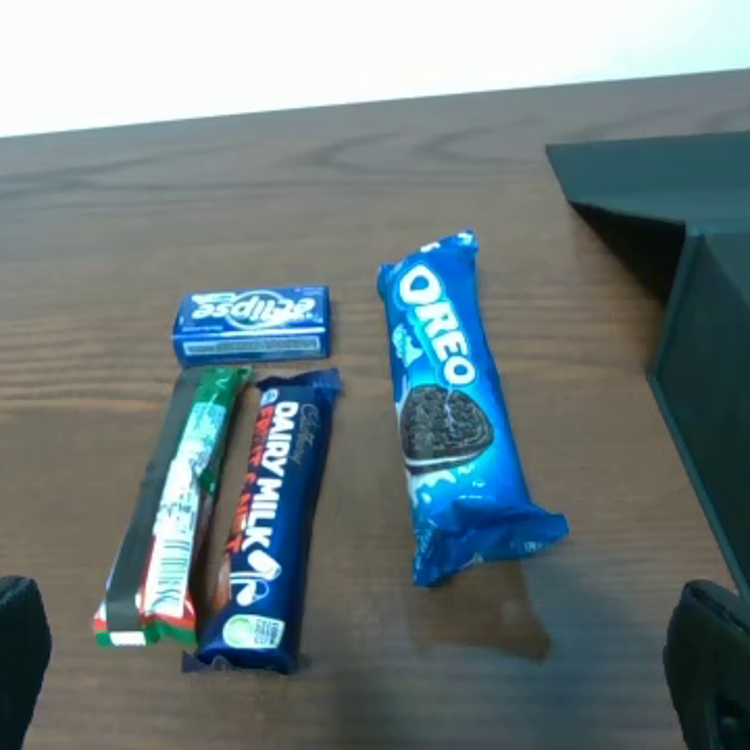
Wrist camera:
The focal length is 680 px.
Prompt: After a quarter turn to the right, which edge would the dark blue wrapper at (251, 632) be closer to, the bottom or top?
A. bottom
B. top
Response: B

Prompt: Taking the gripper as zero, is the Oreo packet at (478, 519)'s sideways error toward the camera's right or left?
A. left
B. right
Response: B

Prompt: Should a planner that only sees the left half of the picture be able to grasp the dark blue wrapper?
A. no
B. yes
Response: B

Prompt: If this photo were turned upside down, which would then appear higher in it: the dark blue wrapper or the Oreo packet at (478, 519)?
A. the dark blue wrapper
B. the Oreo packet
Response: A

Prompt: In a NumPy image array indexed as img[row, col] with row 0 at the top, is the row index of the Oreo packet at (478, 519) larger than that of the dark blue wrapper?
A. yes
B. no
Response: B

